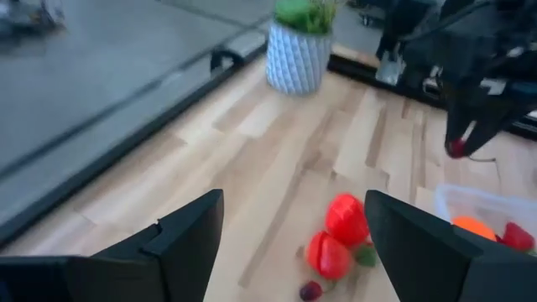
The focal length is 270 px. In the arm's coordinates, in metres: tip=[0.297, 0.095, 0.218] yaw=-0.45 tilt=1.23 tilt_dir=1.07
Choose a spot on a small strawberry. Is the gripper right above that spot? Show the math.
Small strawberry: pixel (517, 239)
Going straight down, the gripper lands: below the picture
Gap right in the picture: about 0.322 m
Gap up in the picture: about 0.118 m
Picture right, in the arm's axes = (cos(yaw), sin(yaw)) = (cos(-0.45), sin(-0.45)) = (0.900, -0.435)
Picture up, in the arm's axes = (-sin(yaw), cos(yaw)) = (0.435, 0.900)
Move = gap right * picture right + gap up * picture up = 0.322 * (0.900, -0.435) + 0.118 * (0.435, 0.900) = (0.341, -0.034) m
Target = tip + move = (0.297, 0.095) + (0.341, -0.034) = (0.638, 0.061) m
Length of the move = sqrt(0.341^2 + (-0.034)^2) = 0.343 m
Lined up (within 0.02 m)? 0.343 >= 0.02, so no
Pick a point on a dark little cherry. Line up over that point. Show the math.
Dark little cherry: pixel (312, 289)
Going straight down, the gripper lands: below the picture
Gap right in the picture: about 0.061 m
Gap up in the picture: about 0.055 m
Picture right, in the arm's axes = (cos(yaw), sin(yaw)) = (cos(-0.45), sin(-0.45)) = (0.900, -0.435)
Picture up, in the arm's axes = (-sin(yaw), cos(yaw)) = (0.435, 0.900)
Move = gap right * picture right + gap up * picture up = 0.061 * (0.900, -0.435) + 0.055 * (0.435, 0.900) = (0.079, 0.023) m
Target = tip + move = (0.297, 0.095) + (0.079, 0.023) = (0.376, 0.118) m
Length of the move = sqrt(0.079^2 + 0.023^2) = 0.082 m
Already lined up (within 0.02 m)? 0.082 >= 0.02, so no
